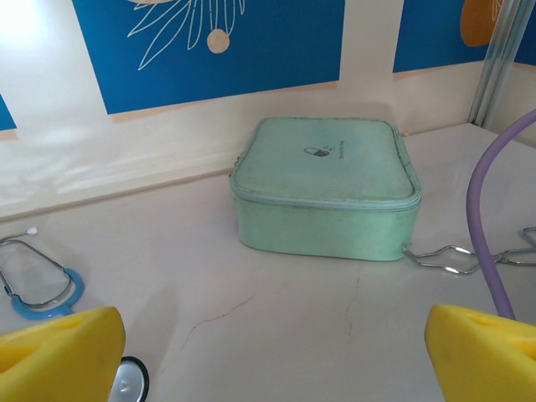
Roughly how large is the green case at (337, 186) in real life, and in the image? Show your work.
Real span ≈ 21.7 cm
Edges: (230, 178), (420, 193)
Span in the image = √((420 - 230)² + (193 - 178)²) = 191 px
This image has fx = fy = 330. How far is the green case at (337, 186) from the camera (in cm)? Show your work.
Distance from the camera = focal length × real span / span in the image = 330 × 21.7 / 191 = 37.5 cm
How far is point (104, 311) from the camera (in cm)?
8.7
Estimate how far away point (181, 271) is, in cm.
39.8
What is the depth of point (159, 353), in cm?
31.0
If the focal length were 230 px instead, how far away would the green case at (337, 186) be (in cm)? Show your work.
Distance from the camera = focal length × real span / span in the image = 230 × 21.7 / 191 = 26.1 cm
